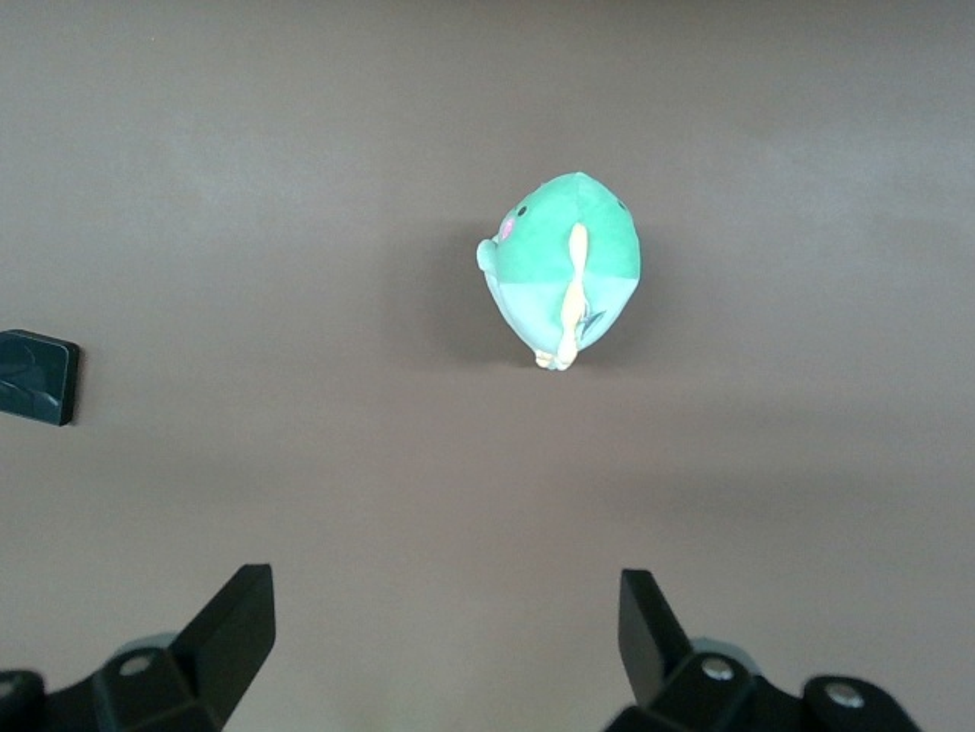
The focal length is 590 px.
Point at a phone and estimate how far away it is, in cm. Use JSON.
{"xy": [32, 378], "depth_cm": 58.2}
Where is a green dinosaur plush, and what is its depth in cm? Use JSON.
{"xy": [562, 269], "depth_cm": 38.7}
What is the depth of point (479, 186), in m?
0.56
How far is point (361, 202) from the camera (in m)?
0.56
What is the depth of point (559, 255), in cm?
38.7
